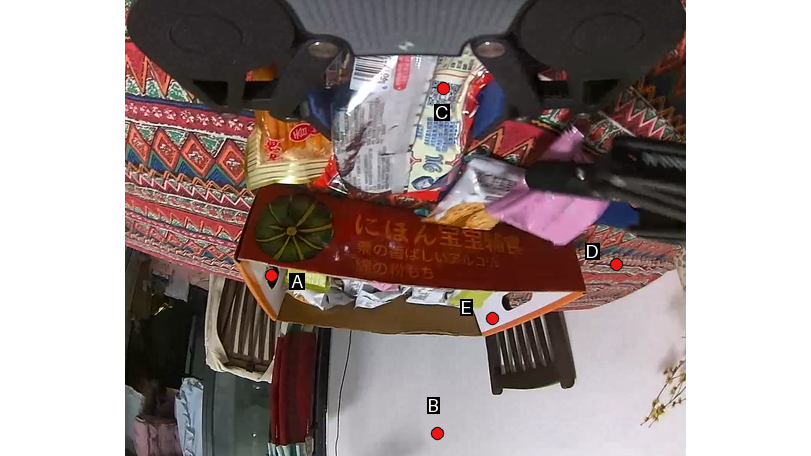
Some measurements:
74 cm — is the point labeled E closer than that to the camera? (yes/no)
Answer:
yes
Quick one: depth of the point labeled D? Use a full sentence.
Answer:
From the lens, the point labeled D is about 38.0 cm away.
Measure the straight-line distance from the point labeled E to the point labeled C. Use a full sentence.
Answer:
From the point labeled E to the point labeled C it is 37.4 cm.
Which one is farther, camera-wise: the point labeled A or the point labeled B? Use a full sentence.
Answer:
Between the point labeled A and the point labeled B, the greater distance from the camera belongs to the point labeled B.
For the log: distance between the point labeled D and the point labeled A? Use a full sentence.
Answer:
The Euclidean distance from the point labeled D to the point labeled A measures 50.9 cm.
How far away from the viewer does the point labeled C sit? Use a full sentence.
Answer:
The point labeled C has a depth from the camera of 10.1 cm.
